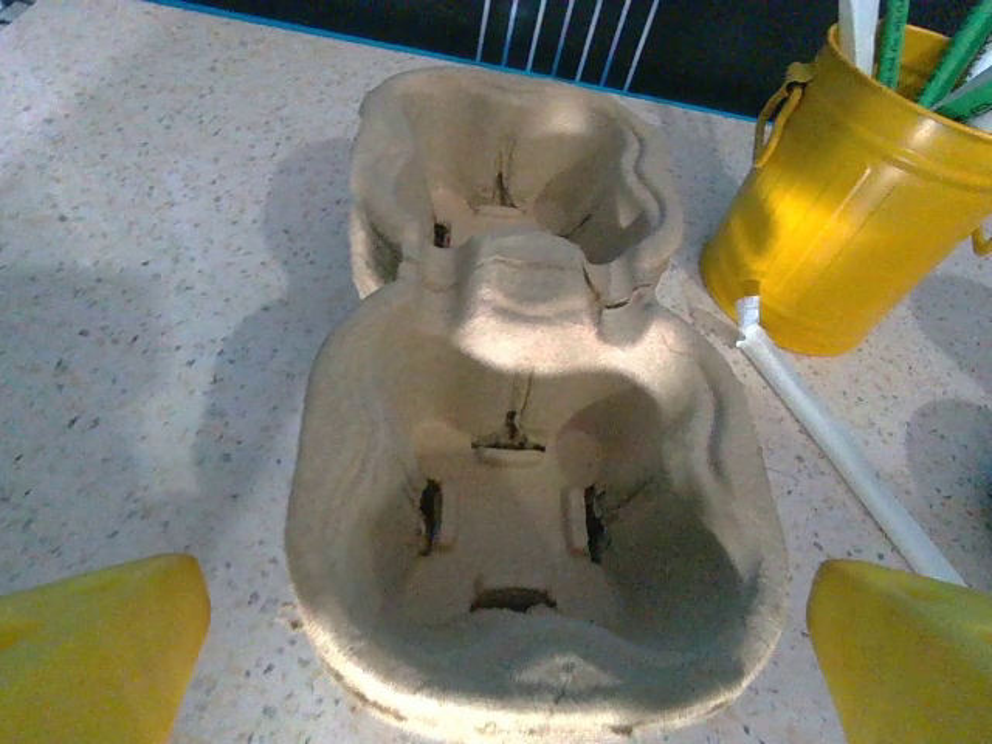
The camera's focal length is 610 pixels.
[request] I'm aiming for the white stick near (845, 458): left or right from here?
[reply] right
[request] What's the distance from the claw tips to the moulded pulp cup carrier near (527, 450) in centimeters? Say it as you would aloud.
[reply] eight centimetres
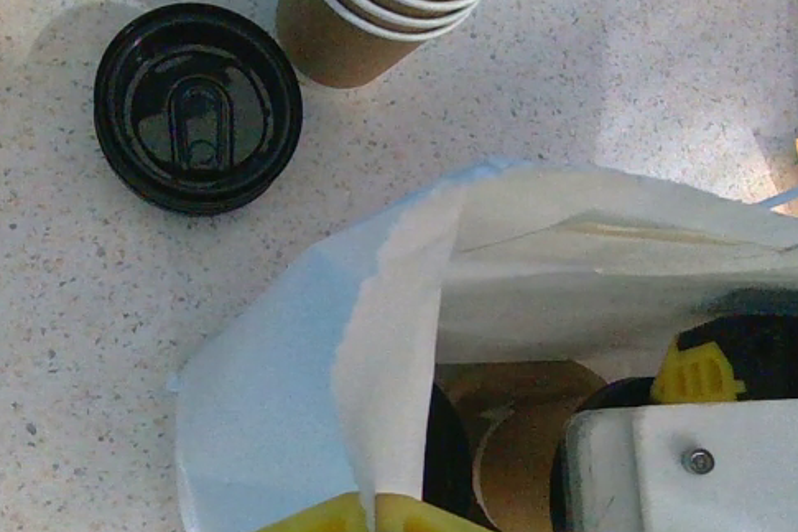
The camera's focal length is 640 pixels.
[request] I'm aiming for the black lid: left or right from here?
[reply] left
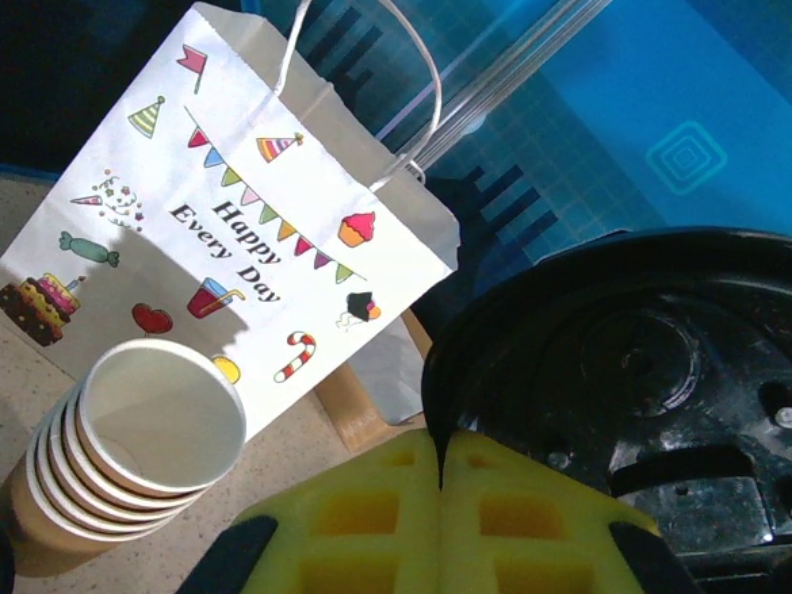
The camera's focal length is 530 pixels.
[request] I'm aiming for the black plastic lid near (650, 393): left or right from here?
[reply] right
